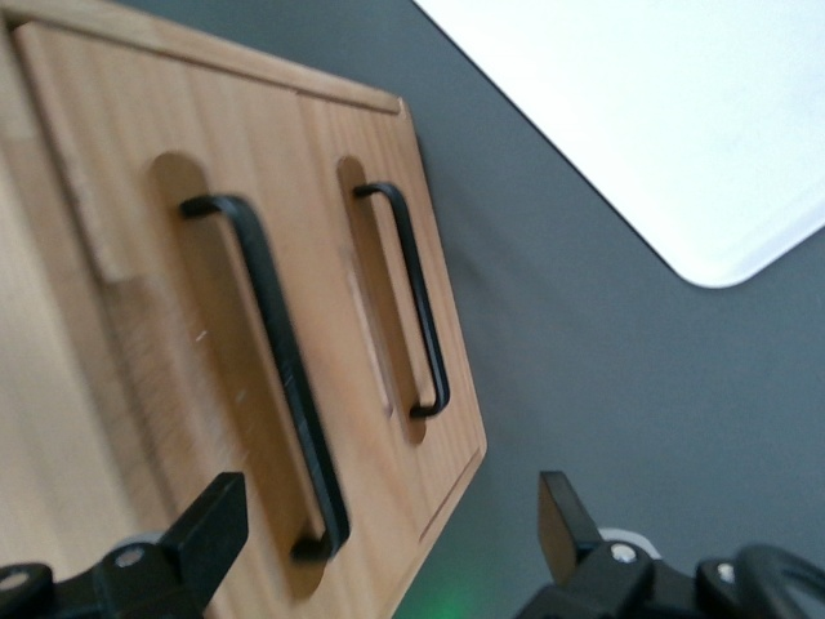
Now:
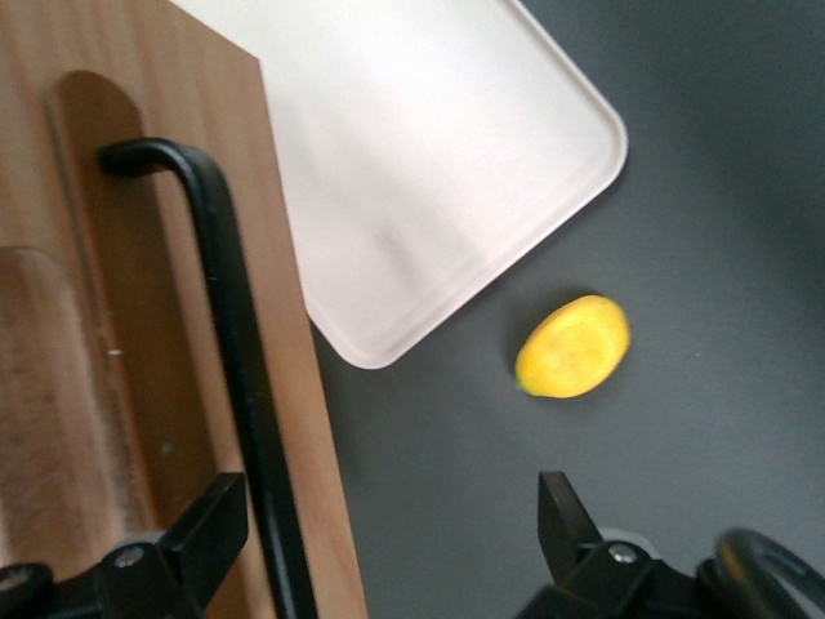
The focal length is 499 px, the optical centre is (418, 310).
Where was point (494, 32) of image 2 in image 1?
out of view
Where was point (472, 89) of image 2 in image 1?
out of view
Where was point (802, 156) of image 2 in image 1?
out of view
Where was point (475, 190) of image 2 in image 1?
out of view
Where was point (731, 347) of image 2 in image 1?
out of view
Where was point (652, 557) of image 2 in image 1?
on the gripper
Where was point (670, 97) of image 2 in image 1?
out of view
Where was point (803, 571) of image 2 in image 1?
on the gripper
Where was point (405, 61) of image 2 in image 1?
out of view
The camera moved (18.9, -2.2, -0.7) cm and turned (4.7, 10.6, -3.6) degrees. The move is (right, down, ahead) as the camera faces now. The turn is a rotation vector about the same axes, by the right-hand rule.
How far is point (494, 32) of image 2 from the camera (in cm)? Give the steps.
In image 1: out of view, so can't triangulate
Estimated depth ≈ 34.9 cm
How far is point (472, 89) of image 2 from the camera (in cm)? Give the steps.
In image 1: out of view, so can't triangulate
Estimated depth ≈ 35.8 cm
